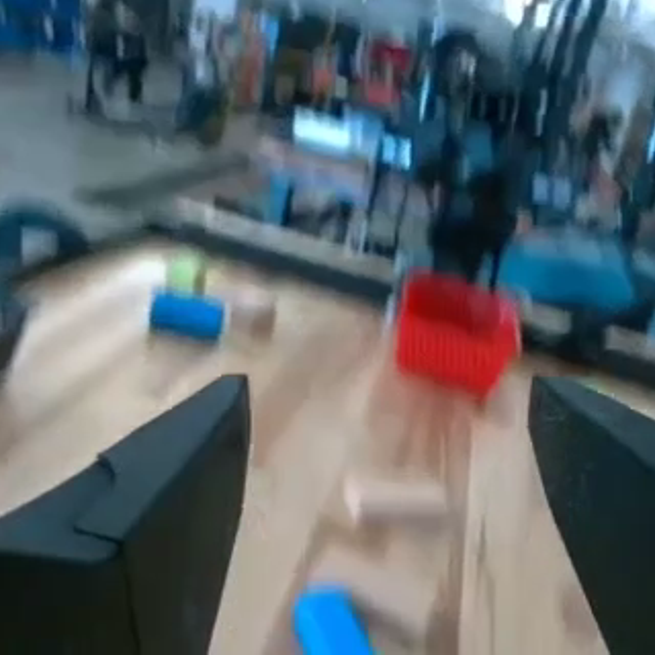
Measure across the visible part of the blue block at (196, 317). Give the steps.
Actual size ≈ 6.4 cm
Endpoints: (152, 308), (225, 323)
Size in the image = √((225 - 152)² + (323 - 308)²) = 75 px
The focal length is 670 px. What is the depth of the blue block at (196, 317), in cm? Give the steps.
Distance from the camera = focal length · actual size / size in the image = 670 · 6.4 / 75 = 57.2 cm
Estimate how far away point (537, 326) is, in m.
0.77
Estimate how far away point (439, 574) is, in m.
0.37
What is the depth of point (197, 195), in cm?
400.6
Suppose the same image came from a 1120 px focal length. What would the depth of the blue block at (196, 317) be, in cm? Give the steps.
Distance from the camera = focal length · actual size / size in the image = 1120 · 6.4 / 75 = 95.6 cm
